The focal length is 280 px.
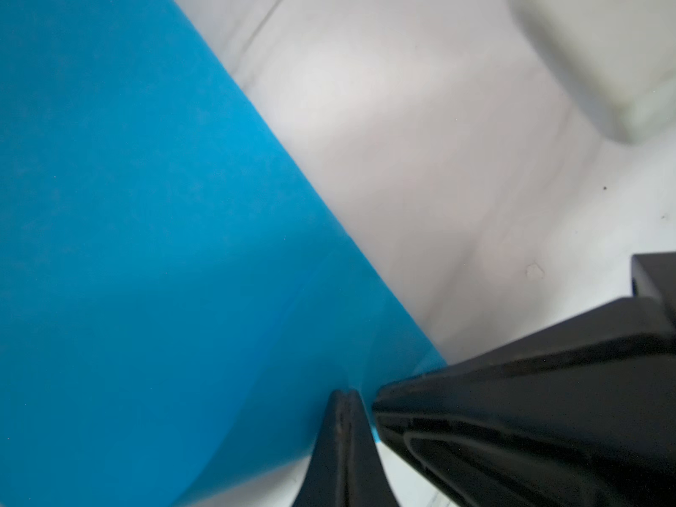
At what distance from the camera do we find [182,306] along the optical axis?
8.1 centimetres

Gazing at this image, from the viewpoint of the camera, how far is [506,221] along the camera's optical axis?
4.38 inches

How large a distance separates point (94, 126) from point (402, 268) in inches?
3.69

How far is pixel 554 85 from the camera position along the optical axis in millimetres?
110

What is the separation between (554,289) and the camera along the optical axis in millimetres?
124

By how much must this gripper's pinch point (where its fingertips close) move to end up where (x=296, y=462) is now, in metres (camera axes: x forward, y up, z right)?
(0.001, -0.016, -0.015)

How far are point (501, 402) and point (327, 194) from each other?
6.9 cm

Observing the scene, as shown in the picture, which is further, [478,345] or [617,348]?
[478,345]

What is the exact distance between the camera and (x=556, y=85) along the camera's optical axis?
0.362ft

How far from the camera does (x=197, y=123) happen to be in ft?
0.248

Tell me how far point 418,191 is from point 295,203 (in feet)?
0.141

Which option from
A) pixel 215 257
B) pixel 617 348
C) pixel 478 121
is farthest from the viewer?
pixel 478 121

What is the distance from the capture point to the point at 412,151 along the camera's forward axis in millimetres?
96

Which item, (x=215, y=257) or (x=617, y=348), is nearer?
(x=617, y=348)

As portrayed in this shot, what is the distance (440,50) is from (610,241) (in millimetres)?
118

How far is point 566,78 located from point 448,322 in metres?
0.104

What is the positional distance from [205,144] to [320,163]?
0.032 metres

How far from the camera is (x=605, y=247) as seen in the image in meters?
0.130

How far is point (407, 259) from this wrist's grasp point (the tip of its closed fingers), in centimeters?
5.3

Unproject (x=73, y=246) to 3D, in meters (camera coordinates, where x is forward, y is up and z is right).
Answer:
(0.072, 0.002, -0.065)

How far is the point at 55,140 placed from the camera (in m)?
0.068

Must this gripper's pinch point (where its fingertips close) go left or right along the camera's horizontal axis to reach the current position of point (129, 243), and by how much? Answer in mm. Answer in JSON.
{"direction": "left", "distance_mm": 56}

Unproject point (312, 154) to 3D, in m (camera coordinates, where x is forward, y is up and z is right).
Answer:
(0.086, 0.028, -0.008)

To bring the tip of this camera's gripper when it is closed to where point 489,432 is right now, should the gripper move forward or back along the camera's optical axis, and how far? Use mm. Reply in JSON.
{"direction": "back", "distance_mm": 28}

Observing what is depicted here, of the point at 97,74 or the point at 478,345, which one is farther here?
the point at 478,345

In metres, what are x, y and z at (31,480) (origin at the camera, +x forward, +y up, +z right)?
(0.075, -0.054, -0.078)

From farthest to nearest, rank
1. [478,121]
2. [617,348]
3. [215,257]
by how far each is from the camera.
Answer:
[478,121] > [215,257] > [617,348]
